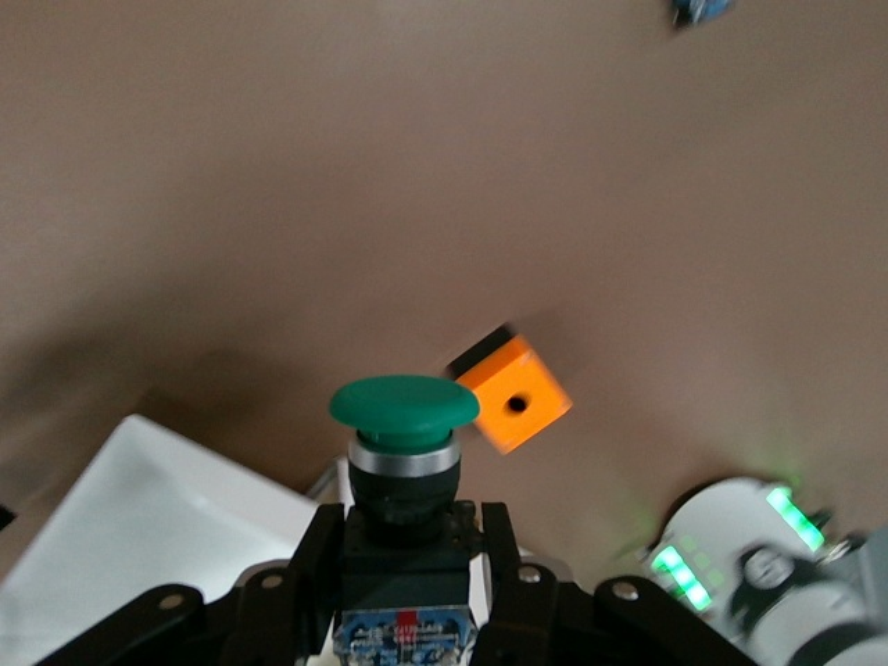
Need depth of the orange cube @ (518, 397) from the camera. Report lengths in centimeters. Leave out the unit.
47.4
